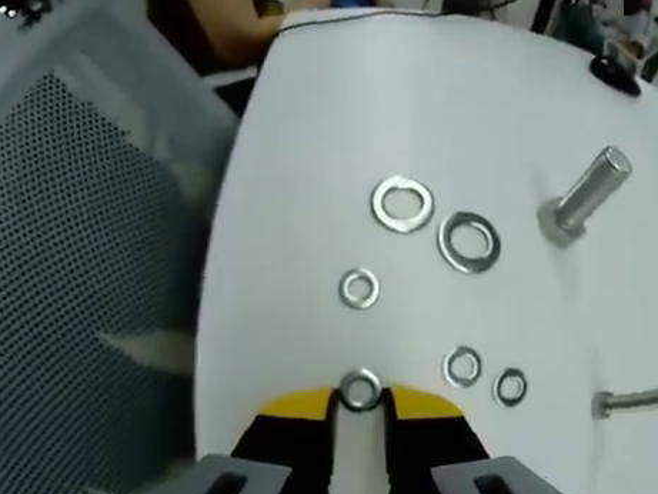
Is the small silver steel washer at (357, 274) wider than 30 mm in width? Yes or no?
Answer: no
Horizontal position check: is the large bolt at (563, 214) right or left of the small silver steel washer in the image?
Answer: right
